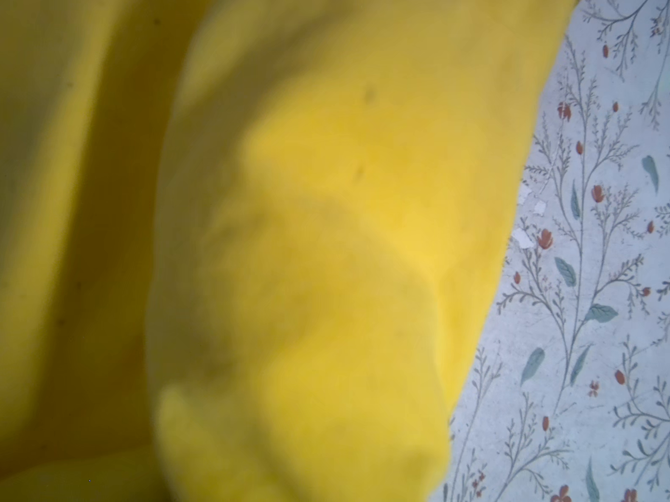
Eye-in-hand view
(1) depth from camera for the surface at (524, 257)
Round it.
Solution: about 19 cm
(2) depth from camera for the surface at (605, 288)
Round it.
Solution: about 21 cm
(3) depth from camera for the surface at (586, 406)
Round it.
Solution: about 20 cm
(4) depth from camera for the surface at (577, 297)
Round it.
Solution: about 20 cm
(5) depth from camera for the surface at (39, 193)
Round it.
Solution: about 8 cm
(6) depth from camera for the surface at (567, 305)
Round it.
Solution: about 20 cm
